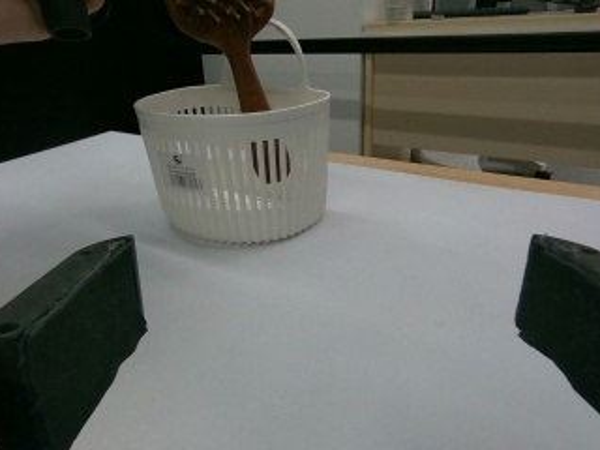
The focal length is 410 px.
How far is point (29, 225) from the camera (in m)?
0.37
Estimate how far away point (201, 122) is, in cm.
26.6
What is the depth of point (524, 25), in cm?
113.8
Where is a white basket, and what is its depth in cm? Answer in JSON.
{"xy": [231, 201], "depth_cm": 29.3}
